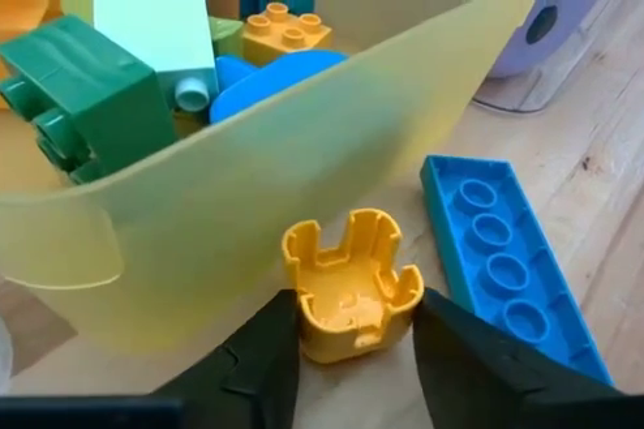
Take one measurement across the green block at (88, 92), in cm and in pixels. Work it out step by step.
Physical span: about 2.6 cm
Opposite edges: (30, 122), (145, 64)
Span in pixels = sqrt((145 - 30)^2 + (122 - 64)^2) = 129 px
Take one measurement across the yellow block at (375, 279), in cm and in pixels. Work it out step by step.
Physical span: about 3.0 cm
Opposite edges: (297, 297), (419, 269)
Span in pixels = sqrt((419 - 297)^2 + (297 - 269)^2) = 125 px
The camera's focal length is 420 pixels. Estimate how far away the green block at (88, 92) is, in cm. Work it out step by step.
Depth = focal length * physical span / span in pixels = 420 * 2.6 / 129 = 8.5 cm
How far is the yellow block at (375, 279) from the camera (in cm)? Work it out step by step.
Depth = focal length * physical span / span in pixels = 420 * 3.0 / 125 = 10.1 cm
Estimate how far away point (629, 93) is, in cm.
23.8
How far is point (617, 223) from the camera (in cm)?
16.7
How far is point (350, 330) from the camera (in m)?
0.09
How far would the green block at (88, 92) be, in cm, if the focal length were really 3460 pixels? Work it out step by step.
Depth = focal length * physical span / span in pixels = 3460 * 2.6 / 129 = 69.7 cm
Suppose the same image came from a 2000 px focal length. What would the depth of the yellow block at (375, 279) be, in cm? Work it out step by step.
Depth = focal length * physical span / span in pixels = 2000 * 3.0 / 125 = 48.0 cm
